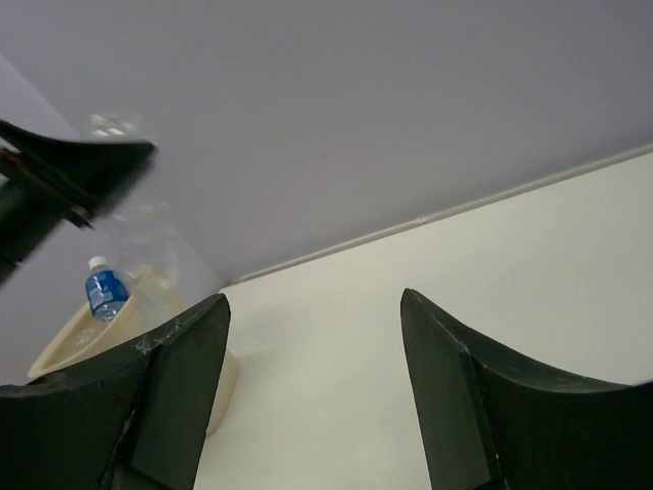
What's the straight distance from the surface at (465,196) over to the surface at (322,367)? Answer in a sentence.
That's roughly 42.9 cm.

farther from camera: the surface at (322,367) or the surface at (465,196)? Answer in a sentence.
The surface at (465,196) is further.

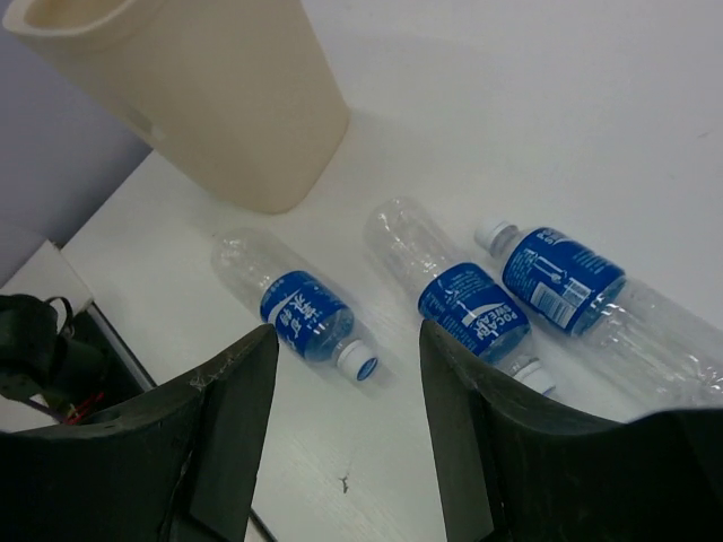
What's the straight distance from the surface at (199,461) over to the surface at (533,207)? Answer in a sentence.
That's roughly 40.5 cm.

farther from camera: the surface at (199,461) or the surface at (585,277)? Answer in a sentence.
The surface at (585,277) is further.

